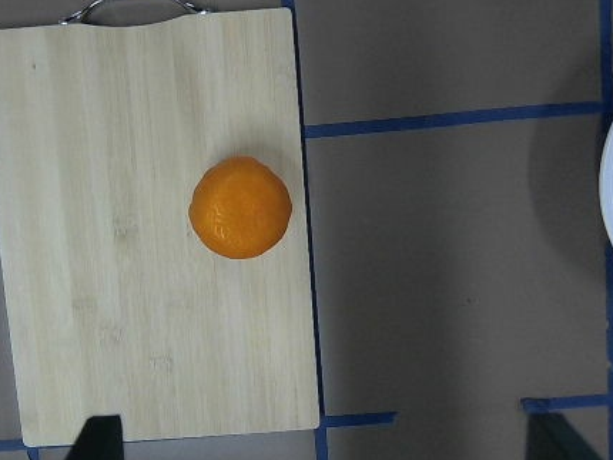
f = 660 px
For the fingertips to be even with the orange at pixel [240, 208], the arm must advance 28.8 centimetres.
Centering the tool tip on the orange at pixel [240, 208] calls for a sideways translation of 3.3 centimetres left.
